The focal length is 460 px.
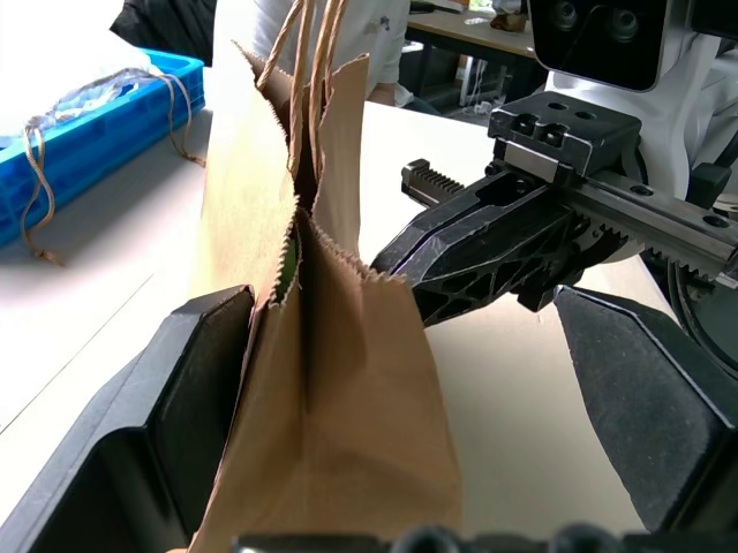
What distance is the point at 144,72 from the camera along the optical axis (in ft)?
1.50

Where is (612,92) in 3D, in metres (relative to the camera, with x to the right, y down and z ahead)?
(0.076, -0.059, 0.142)

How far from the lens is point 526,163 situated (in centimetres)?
13.7

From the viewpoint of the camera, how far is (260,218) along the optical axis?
0.347 ft

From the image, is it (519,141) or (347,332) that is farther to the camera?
(519,141)

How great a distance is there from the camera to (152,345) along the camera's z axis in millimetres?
69

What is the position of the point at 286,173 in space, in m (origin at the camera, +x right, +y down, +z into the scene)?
(-0.017, -0.022, 0.093)

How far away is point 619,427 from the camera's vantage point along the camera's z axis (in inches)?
3.09

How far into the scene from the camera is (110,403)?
0.201 feet

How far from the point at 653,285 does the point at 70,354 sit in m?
0.40

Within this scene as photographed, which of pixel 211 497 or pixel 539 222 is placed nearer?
pixel 211 497

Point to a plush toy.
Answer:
(294, 252)

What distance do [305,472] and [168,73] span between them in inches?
21.42

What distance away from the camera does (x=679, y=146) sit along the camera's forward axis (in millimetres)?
139

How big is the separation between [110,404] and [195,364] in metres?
0.01

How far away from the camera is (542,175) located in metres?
0.13

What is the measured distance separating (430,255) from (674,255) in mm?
66

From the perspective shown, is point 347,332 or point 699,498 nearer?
point 699,498
